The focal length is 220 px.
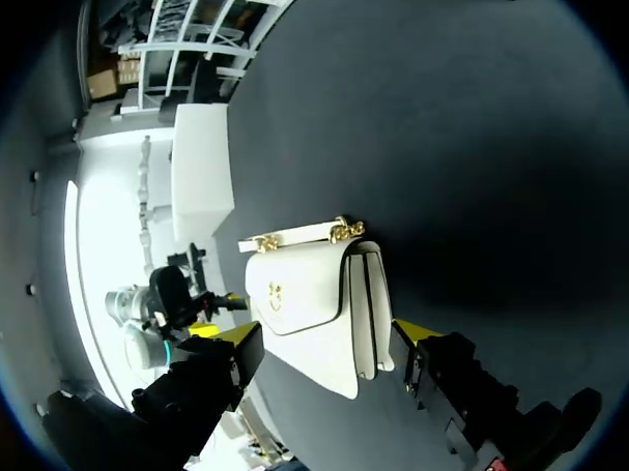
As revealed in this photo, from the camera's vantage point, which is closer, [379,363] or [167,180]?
[379,363]

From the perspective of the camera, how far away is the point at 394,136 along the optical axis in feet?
0.513

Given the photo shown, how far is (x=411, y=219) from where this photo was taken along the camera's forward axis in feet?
0.510

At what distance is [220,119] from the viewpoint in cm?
48.5

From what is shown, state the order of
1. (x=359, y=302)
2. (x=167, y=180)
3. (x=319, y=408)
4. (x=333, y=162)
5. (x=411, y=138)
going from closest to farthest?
(x=411, y=138), (x=359, y=302), (x=333, y=162), (x=319, y=408), (x=167, y=180)

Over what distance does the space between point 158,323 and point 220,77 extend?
2072mm

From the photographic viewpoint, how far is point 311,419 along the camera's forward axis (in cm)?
34.3

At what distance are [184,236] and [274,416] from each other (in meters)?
0.700

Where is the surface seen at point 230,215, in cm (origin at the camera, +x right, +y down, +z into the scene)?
(-20.9, -4.9, 51.6)

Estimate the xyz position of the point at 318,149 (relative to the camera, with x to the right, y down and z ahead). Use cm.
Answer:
(0.4, -9.6, 23.1)

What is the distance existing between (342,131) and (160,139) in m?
3.598

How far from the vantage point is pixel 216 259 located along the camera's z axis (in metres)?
0.727

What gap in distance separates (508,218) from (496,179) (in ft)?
0.085

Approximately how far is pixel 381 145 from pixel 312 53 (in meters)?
0.185

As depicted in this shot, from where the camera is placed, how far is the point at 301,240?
0.857ft

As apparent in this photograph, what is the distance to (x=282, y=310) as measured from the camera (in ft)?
0.697

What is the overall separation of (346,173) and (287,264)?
104 mm

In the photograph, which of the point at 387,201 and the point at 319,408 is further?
the point at 319,408

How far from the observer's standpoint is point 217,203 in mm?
461

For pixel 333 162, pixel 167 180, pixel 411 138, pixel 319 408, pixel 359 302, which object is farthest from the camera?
pixel 167 180

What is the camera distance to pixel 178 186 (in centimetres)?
40.8

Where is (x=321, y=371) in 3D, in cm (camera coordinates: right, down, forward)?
(0.5, 12.6, 17.5)

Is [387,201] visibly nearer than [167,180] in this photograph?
Yes
